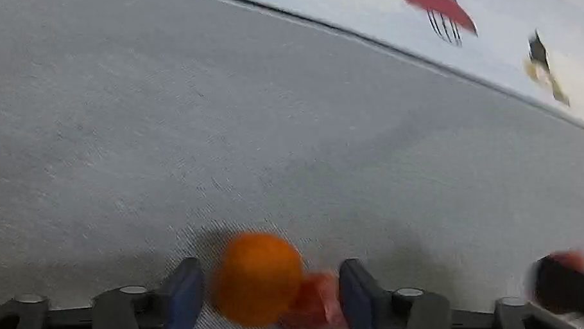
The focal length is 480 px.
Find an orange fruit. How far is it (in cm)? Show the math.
Pixel: (257, 282)
Opposite edges: (242, 324), (274, 235)
Apparent span = sqrt((274 - 242)**2 + (324 - 235)**2) = 95 px
Physical span ~ 3.3 cm
Distance = focal length * physical span / apparent span = 480 * 3.3 / 95 = 16.7 cm
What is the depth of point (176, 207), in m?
0.195
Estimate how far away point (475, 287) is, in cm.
25.3
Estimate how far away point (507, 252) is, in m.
0.278
